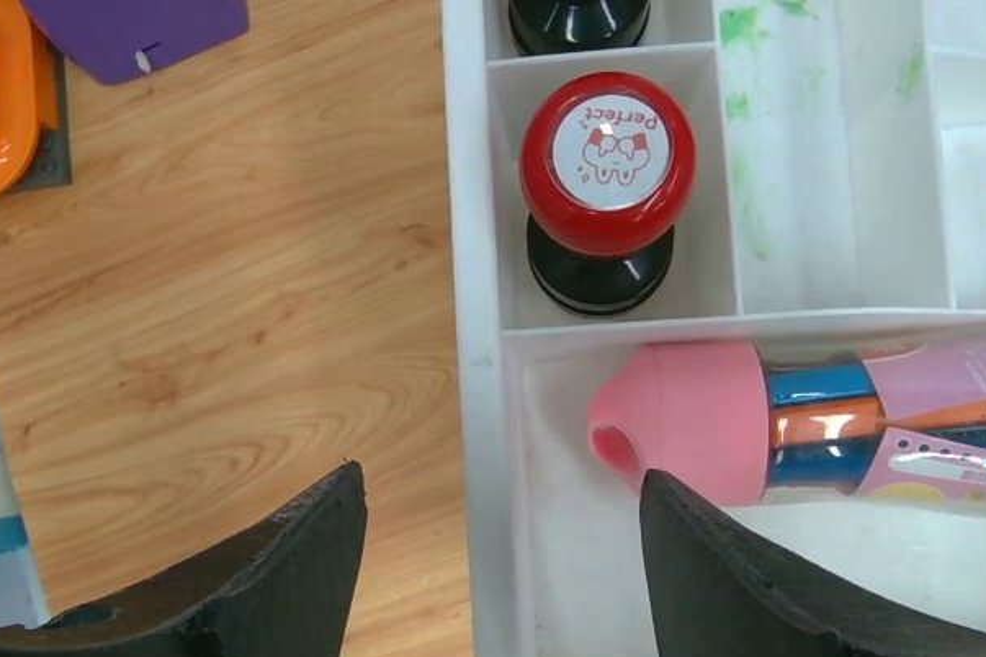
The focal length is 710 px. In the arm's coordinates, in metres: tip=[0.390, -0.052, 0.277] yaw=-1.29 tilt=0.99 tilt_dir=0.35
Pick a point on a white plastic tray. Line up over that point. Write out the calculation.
White plastic tray: at (906, 205)
Where the gripper would land: (503, 480)
Gap right in the image ≈ 0.102 m
Gap up in the image ≈ 0.071 m
Image right, in the arm's axes = (cos(yaw), sin(yaw)) = (cos(-1.29), sin(-1.29)) = (0.277, -0.961)
Image up, in the arm's axes = (-sin(yaw), cos(yaw)) = (0.961, 0.277)
Move = gap right * image right + gap up * image up = 0.102 * (0.277, -0.961) + 0.071 * (0.961, 0.277) = (0.096, -0.078) m
Goal = tip + move = (0.390, -0.052) + (0.096, -0.078) = (0.486, -0.130) m
Distance to move = sqrt(0.096^2 + (-0.078)^2) = 0.124 m
Lined up before the move (within 0.02 m)? 0.124 >= 0.02, so no
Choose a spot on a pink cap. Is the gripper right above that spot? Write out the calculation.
Pink cap: at (681, 409)
Where the gripper would land: (503, 480)
Gap right in the image ≈ 0.041 m
Gap up in the image ≈ 0.016 m
Image right, in the arm's axes = (cos(yaw), sin(yaw)) = (cos(-1.29), sin(-1.29)) = (0.277, -0.961)
Image up, in the arm's axes = (-sin(yaw), cos(yaw)) = (0.961, 0.277)
Move = gap right * image right + gap up * image up = 0.041 * (0.277, -0.961) + 0.016 * (0.961, 0.277) = (0.027, -0.035) m
Goal = tip + move = (0.390, -0.052) + (0.027, -0.035) = (0.417, -0.087) m
Distance to move = sqrt(0.027^2 + (-0.035)^2) = 0.044 m
Lined up (within 0.02 m)? 0.044 >= 0.02, so no
